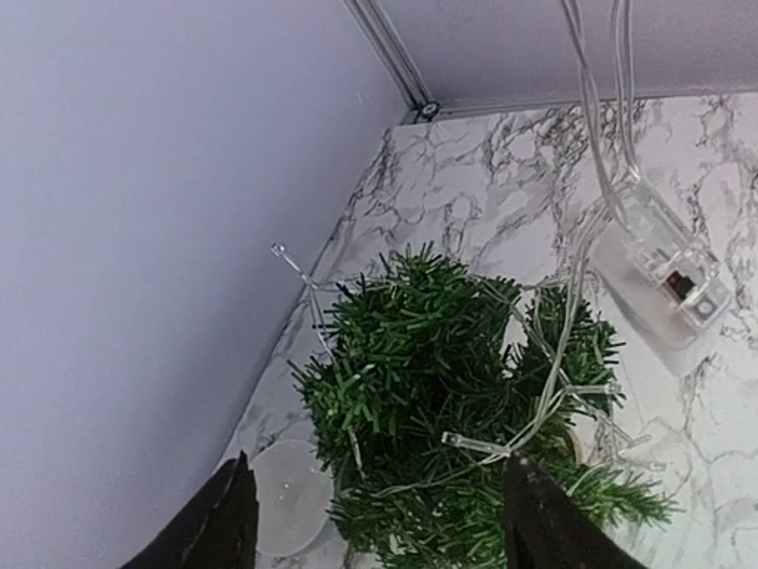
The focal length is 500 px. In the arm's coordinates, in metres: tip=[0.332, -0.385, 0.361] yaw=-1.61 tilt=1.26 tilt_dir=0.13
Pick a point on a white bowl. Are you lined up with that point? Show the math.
White bowl: at (294, 486)
Where the gripper would land, going straight down: (584, 566)
Error right in the picture ≈ -0.269 m
Error up in the picture ≈ 0.112 m
Picture right, in the arm's axes = (cos(yaw), sin(yaw)) = (cos(-1.61), sin(-1.61)) = (-0.039, -0.999)
Picture up, in the arm's axes = (-sin(yaw), cos(yaw)) = (0.999, -0.039)
Move = error right × picture right + error up × picture up = -0.269 × (-0.039, -0.999) + 0.112 × (0.999, -0.039) = (0.122, 0.264) m
Goal = tip + move = (0.332, -0.385) + (0.122, 0.264) = (0.454, -0.121) m
Length of the move = √(0.122² + 0.264²) = 0.291 m
Lined up (within 0.02 m)? 0.291 ≥ 0.02, so no
